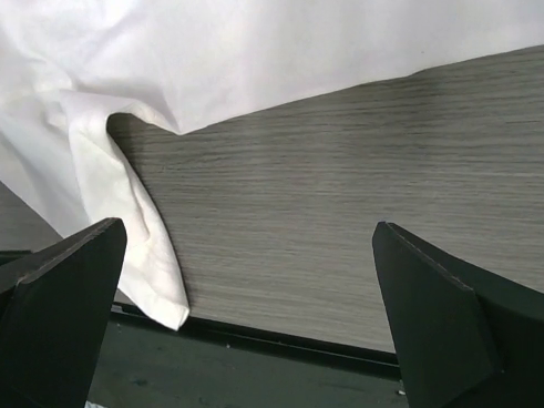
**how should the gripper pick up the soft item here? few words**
Pinch a loose edge, lift gently.

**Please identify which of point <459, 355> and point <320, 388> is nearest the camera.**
point <459, 355>

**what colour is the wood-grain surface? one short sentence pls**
The wood-grain surface is grey.

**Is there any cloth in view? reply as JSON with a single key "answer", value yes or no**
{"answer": "yes"}

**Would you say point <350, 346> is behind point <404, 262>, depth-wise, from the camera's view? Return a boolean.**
True

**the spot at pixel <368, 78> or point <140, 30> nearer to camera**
spot at pixel <368, 78>

